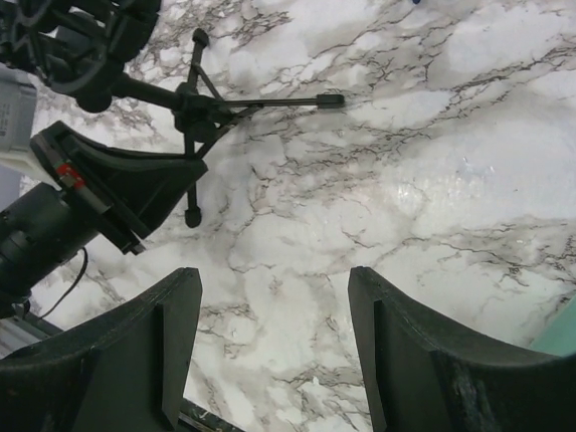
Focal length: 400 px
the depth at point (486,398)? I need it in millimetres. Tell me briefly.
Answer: The estimated depth of point (486,398) from the camera is 48 millimetres.
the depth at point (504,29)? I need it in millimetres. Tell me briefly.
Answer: The estimated depth of point (504,29) from the camera is 250 millimetres.
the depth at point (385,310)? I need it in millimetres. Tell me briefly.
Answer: The estimated depth of point (385,310) from the camera is 96 millimetres.
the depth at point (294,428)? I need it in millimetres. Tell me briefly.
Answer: The estimated depth of point (294,428) from the camera is 328 millimetres.
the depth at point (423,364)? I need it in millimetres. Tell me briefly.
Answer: The estimated depth of point (423,364) from the camera is 68 millimetres.
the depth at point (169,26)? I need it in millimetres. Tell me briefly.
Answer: The estimated depth of point (169,26) from the camera is 448 millimetres.
